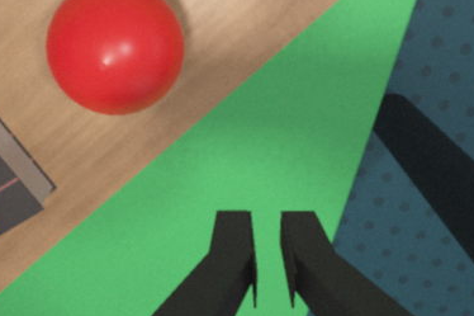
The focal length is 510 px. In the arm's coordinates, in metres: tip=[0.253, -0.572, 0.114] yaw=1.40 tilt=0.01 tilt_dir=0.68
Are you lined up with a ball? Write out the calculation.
Ball: pixel (114, 47)
Spot straight below the gripper: (241, 83)
Offset right in the picture ≈ -0.059 m
Offset up in the picture ≈ 0.037 m
Picture right, in the arm's axes = (cos(yaw), sin(yaw)) = (cos(1.40), sin(1.40)) = (0.170, 0.985)
Picture up, in the arm's axes = (-sin(yaw), cos(yaw)) = (-0.985, 0.170)
Move = offset right × picture right + offset up × picture up = -0.059 × (0.170, 0.985) + 0.037 × (-0.985, 0.170) = (-0.046, -0.052) m
Goal = tip + move = (0.253, -0.572) + (-0.046, -0.052) = (0.207, -0.624) m
Distance to move = √((-0.046)² + (-0.052)²) = 0.069 m
Lined up (within 0.02 m)? 0.069 ≥ 0.02, so no
